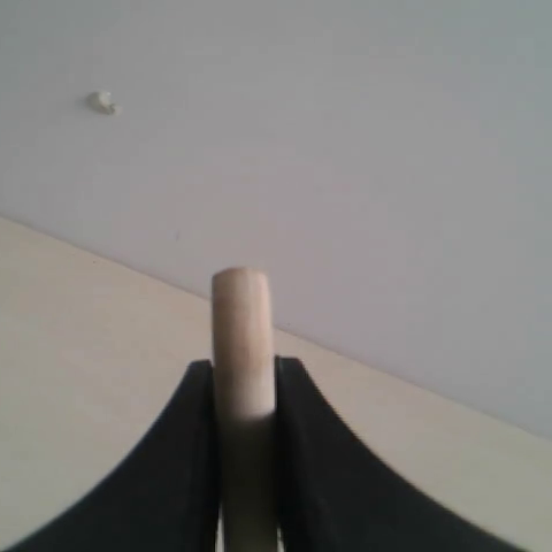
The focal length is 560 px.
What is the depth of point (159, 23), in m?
0.39
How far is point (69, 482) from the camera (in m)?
0.28
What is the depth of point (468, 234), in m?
0.41
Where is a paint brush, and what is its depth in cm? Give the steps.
Location: (242, 327)
Opposite edges: (215, 411), (275, 409)
Size in pixels = sqrt((275 - 215)**2 + (411 - 409)**2) = 60 px
True size ~ 1.0 cm
Distance = focal length * true size / size in pixels = 560 * 1.0 / 60 = 9.3 cm
